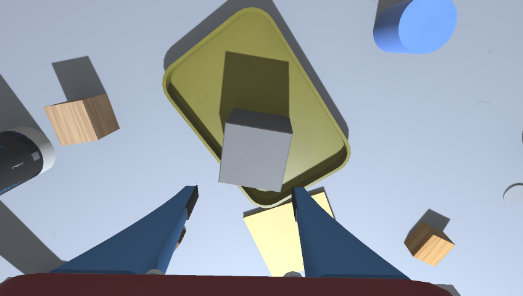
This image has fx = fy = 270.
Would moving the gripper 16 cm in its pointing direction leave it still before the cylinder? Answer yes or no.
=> No
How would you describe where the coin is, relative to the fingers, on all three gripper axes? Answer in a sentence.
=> It needs 25.0 cm right, 6.8 cm down and 11.4 cm forward.
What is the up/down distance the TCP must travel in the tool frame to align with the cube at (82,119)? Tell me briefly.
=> 1.0 cm up in the wrist view.
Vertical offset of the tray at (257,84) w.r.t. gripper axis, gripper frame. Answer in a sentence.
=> The tray is 3.4 cm up.
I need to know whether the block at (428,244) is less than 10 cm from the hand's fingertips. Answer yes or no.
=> No
